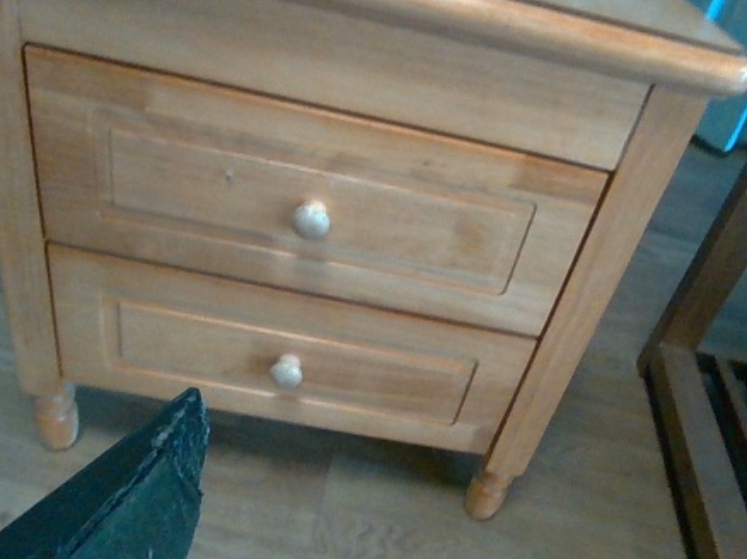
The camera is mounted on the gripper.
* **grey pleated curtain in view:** No.
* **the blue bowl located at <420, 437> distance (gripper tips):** Not in the image.
